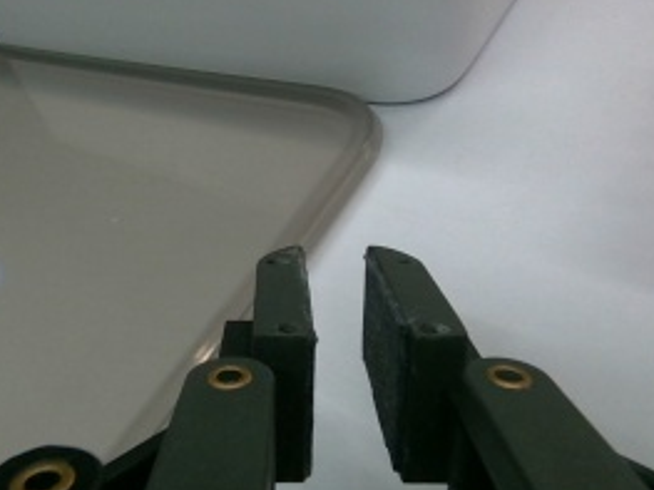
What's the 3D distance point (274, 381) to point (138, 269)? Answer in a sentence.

Measured in 3D, the distance from point (274, 381) to point (138, 269) is 118 millimeters.

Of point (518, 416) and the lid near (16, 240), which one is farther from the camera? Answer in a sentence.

Of the lid near (16, 240) and point (518, 416), the one with the larger depth is the lid near (16, 240).

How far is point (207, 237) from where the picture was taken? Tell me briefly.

In camera coordinates, point (207, 237) has a depth of 180 millimeters.

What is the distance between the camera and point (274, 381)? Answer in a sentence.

By my estimate, point (274, 381) is 70 millimeters from the camera.

